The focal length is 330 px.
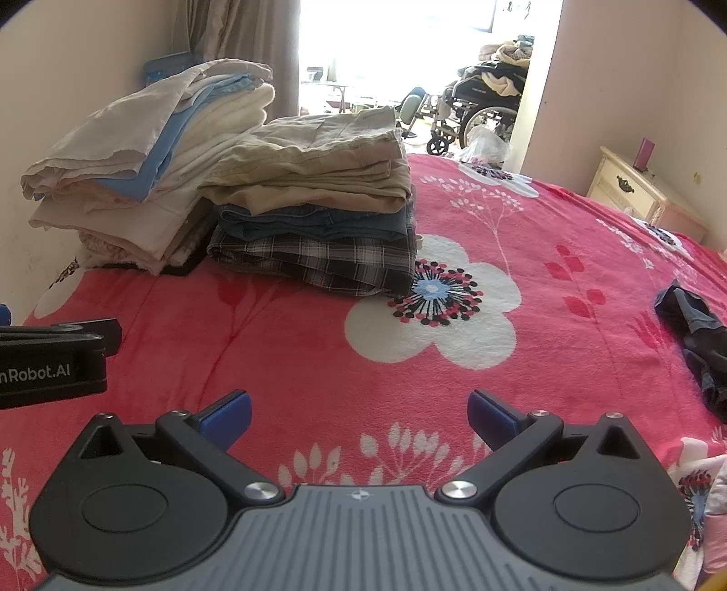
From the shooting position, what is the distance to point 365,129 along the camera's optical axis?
41.6cm

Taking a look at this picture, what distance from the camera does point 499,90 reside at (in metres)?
1.573

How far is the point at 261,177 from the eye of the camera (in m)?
0.331

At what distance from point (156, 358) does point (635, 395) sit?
21.64 inches

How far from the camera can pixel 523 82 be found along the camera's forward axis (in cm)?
146.1

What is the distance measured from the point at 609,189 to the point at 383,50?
241.0cm

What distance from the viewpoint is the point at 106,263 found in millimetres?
379

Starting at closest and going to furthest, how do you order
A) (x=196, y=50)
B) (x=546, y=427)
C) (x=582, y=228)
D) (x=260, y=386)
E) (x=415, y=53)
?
(x=546, y=427) → (x=260, y=386) → (x=582, y=228) → (x=196, y=50) → (x=415, y=53)

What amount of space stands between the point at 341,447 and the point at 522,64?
2.105m

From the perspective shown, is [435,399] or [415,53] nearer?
[435,399]

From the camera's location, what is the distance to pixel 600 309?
1.371 ft

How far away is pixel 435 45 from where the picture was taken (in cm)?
242.0

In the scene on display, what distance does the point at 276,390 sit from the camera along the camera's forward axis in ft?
0.945

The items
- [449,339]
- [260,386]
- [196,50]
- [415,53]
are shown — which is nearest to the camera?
[260,386]

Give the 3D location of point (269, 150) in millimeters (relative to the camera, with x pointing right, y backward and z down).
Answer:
(-101, -330, -176)

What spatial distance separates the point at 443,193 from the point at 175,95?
0.479 metres

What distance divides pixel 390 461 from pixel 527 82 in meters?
1.984

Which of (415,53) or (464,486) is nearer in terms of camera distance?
(464,486)

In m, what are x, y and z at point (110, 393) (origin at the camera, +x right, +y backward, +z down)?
(-0.246, -0.257, 0.080)

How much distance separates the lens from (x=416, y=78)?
2.347 metres

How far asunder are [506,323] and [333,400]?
0.224 metres

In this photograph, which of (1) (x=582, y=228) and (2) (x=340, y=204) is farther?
(1) (x=582, y=228)

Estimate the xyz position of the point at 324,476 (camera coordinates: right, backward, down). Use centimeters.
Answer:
(-2.8, -23.8, 12.7)
